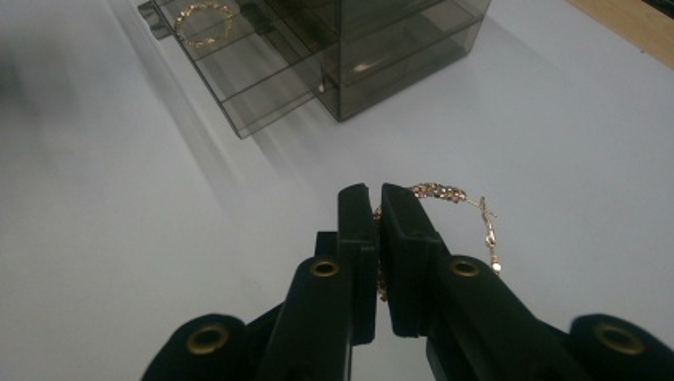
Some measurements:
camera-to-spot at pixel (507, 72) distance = 28.4 cm.
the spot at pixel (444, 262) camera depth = 7.2 cm.
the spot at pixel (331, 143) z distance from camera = 25.1 cm.
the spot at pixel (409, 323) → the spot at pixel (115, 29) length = 36.1 cm.
